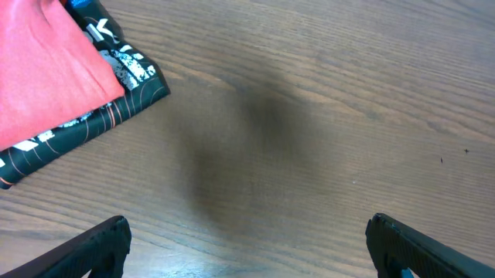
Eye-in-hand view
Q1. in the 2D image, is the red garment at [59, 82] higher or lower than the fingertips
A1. Higher.

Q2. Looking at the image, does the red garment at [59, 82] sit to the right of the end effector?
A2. No.

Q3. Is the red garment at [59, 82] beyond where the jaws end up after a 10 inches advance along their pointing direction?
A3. No.

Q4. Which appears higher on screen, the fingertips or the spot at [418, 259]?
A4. The fingertips.

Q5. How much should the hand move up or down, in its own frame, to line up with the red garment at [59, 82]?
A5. Up 0.9 inches.

